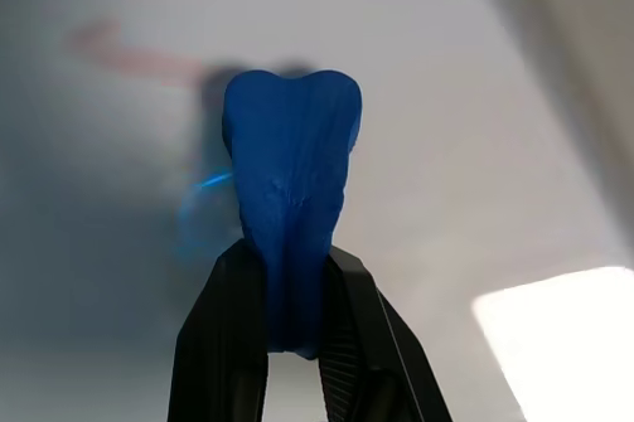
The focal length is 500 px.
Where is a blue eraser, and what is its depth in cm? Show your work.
Location: (291, 208)
Endpoints: (292, 77), (292, 350)
Apparent size = 350 - 77 = 273 px
Physical size ~ 7.1 cm
Depth = focal length * physical size / apparent size = 500 * 7.1 / 273 = 13.0 cm
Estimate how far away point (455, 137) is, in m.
0.164
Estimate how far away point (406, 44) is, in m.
0.158
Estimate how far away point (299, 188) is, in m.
0.120
